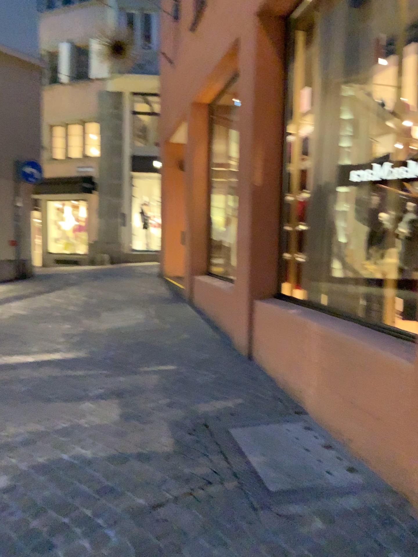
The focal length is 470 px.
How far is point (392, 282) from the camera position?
11.5 feet

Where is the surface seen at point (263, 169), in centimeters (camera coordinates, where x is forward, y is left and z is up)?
(438, -52, 97)

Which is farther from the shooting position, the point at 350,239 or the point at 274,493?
the point at 350,239

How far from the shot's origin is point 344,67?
3.60 metres

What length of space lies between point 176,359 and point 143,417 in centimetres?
130

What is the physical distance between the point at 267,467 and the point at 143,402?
123 cm

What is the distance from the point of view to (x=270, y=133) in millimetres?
4336

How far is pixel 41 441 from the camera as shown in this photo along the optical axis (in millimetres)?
2838

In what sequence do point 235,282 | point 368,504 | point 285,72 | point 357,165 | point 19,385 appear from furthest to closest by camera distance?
point 235,282 > point 285,72 > point 19,385 > point 357,165 > point 368,504

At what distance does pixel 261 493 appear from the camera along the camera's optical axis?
2236 mm

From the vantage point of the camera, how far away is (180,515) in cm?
209

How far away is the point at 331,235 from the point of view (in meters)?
3.80

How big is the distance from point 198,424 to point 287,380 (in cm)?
91

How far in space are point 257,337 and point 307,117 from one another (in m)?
2.09

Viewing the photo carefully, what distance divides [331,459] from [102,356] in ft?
8.54

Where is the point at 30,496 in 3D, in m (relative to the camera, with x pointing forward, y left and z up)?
(2.30, 0.88, -1.11)

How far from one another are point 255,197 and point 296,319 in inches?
56.7

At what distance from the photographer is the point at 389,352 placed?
7.75 ft

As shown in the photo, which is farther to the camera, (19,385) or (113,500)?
(19,385)

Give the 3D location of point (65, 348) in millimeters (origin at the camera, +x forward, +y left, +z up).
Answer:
(4906, 1505, -799)

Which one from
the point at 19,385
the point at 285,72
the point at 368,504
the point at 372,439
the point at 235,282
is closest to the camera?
the point at 368,504

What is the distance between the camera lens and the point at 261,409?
10.7ft

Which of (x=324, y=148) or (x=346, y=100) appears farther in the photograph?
(x=324, y=148)
